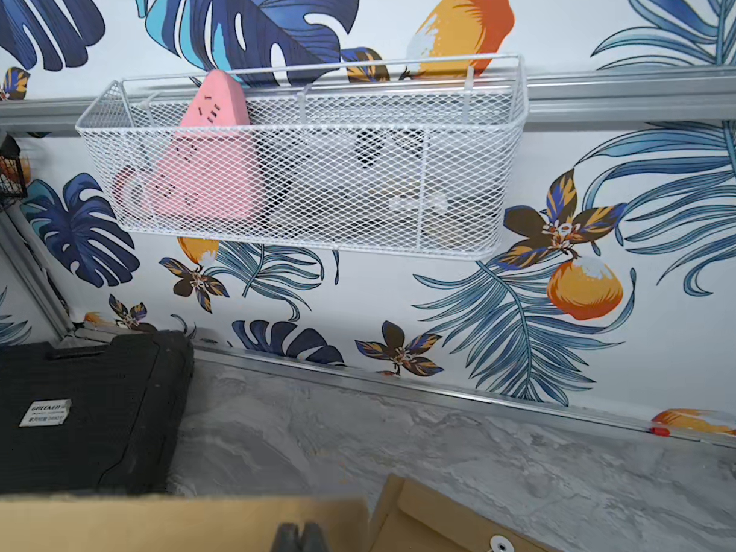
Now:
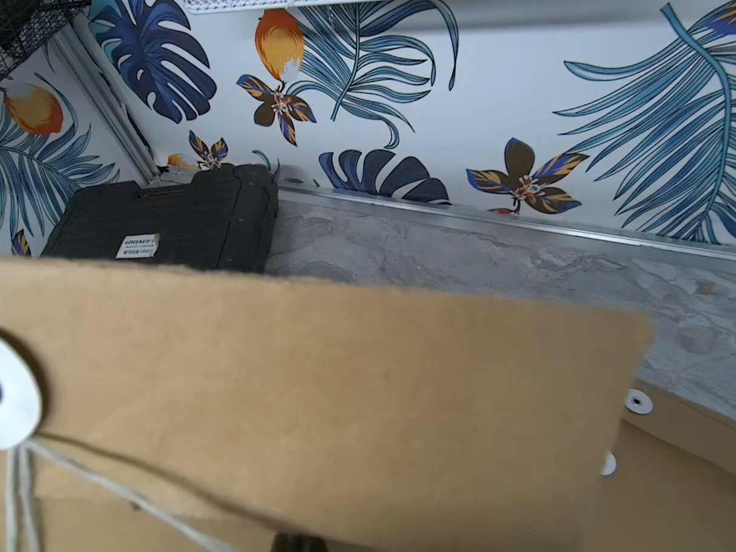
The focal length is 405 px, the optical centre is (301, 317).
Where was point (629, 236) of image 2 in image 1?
[482, 395]
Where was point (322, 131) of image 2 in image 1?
[234, 304]
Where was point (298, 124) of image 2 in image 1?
[213, 297]
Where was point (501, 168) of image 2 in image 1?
[381, 341]
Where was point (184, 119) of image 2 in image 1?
[106, 284]
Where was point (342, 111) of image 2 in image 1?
[251, 291]
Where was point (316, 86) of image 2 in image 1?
[229, 271]
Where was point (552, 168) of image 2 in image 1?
[418, 343]
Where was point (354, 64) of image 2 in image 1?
[260, 260]
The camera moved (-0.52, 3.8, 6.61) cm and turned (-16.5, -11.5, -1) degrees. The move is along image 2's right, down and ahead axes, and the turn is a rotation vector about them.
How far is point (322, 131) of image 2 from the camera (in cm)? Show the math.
In image 1: (234, 304)
Lens distortion: small, but non-square pixels can throw off triangulation
Estimated depth ≈ 60.3 cm
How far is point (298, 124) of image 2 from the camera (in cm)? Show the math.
In image 1: (213, 297)
Lens distortion: small, but non-square pixels can throw off triangulation
Estimated depth ≈ 61.1 cm
